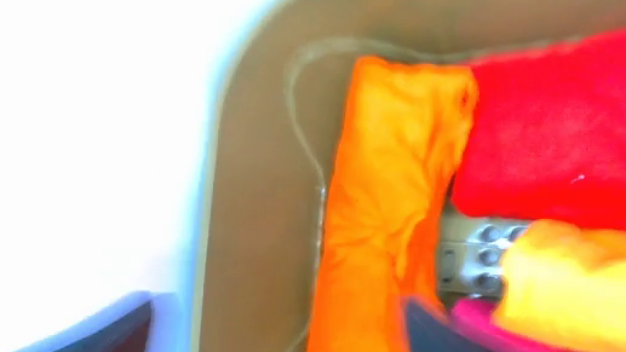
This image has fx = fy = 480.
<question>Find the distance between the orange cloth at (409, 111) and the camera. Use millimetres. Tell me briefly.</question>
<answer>Depth: 268mm.</answer>
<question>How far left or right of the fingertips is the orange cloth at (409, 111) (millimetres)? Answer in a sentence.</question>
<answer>It's 69mm right.</answer>
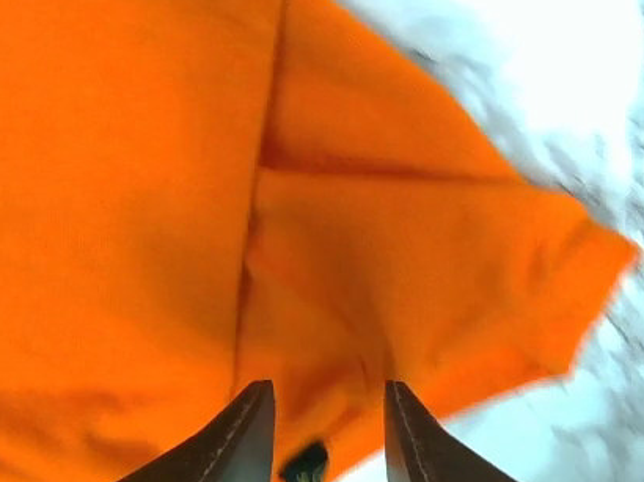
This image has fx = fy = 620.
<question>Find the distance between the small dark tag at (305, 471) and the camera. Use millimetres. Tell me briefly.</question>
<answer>Depth: 181mm.</answer>
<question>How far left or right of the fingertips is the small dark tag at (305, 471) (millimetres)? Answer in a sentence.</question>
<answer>It's 8mm left.</answer>
